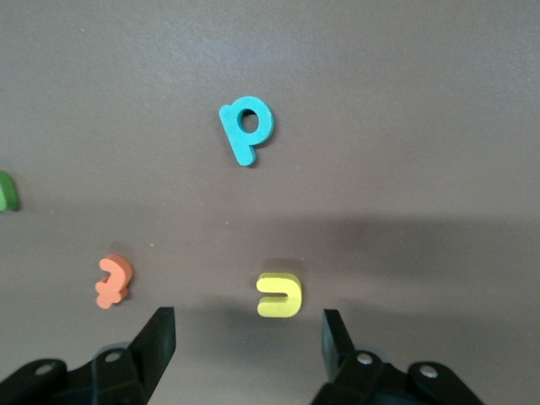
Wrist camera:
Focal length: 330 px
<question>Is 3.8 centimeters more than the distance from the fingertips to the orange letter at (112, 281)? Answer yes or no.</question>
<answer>no</answer>
